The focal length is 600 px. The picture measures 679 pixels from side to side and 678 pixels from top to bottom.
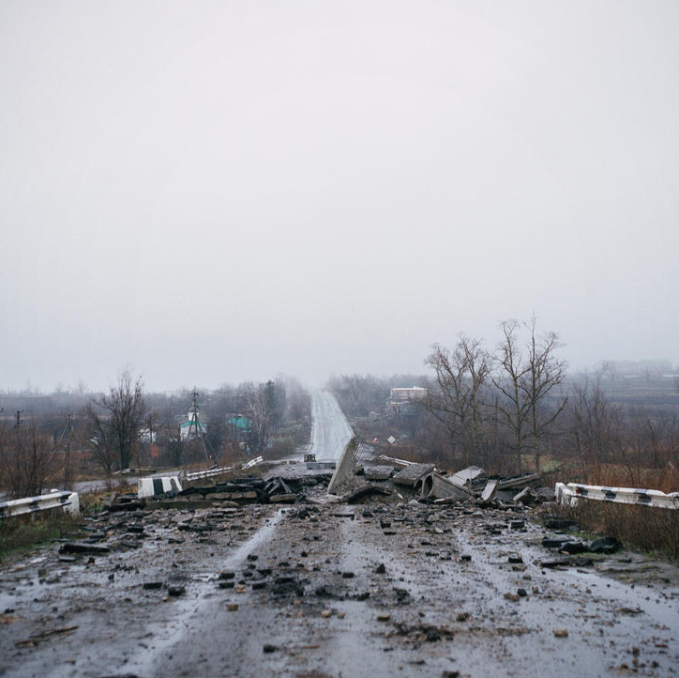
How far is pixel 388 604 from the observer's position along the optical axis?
6637 millimetres

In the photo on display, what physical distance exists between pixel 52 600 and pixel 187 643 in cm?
237

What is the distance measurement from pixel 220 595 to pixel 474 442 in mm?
28931

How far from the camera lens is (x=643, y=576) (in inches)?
306

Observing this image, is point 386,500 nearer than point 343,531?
No

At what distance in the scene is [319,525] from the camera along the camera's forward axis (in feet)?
43.9

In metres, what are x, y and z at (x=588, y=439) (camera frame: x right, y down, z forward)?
(18.82, 7.59, 45.09)

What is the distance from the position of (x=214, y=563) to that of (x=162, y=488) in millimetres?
10235

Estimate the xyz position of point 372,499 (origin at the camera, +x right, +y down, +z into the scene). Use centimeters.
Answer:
(106, 499, 1906)

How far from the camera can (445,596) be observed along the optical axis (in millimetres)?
6930

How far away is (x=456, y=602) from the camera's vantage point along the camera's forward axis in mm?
6686

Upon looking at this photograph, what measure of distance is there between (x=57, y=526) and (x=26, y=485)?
17.1 ft

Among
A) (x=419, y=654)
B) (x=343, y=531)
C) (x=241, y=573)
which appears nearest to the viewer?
(x=419, y=654)

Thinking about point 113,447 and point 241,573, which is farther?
point 113,447

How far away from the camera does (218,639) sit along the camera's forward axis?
543 centimetres

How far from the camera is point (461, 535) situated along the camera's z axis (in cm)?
1171

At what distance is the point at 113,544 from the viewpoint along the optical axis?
1054cm

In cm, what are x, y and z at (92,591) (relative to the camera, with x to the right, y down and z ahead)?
(-286, 292, 728)

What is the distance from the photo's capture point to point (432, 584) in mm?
7558

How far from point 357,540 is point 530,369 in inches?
759

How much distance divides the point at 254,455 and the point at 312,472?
23069 mm

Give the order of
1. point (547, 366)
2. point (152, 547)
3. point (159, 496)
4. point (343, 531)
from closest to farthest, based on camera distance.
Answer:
point (152, 547) < point (343, 531) < point (159, 496) < point (547, 366)

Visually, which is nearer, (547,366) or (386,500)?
(386,500)
